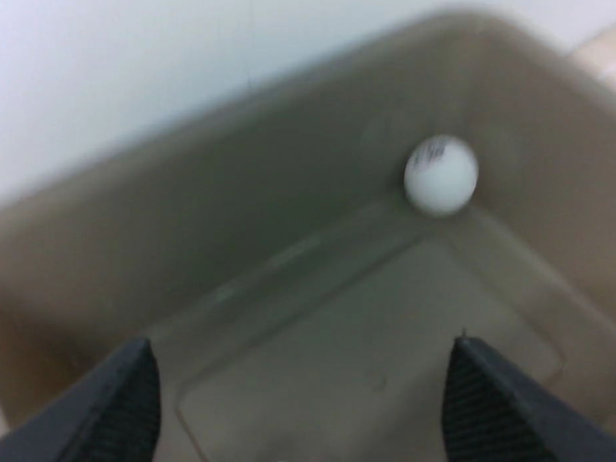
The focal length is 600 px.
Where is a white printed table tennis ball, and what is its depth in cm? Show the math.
Location: (442, 169)
Edge pixels: (423, 211), (459, 139)
Size in the image = √((459 − 423)² + (211 − 139)²) = 80 px
Physical size ≈ 4.8 cm
Depth = focal length × physical size ÷ size in the image = 600 × 4.8 ÷ 80 = 36.0 cm
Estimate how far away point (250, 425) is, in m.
0.285
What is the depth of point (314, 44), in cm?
27.3
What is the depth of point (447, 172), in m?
0.338
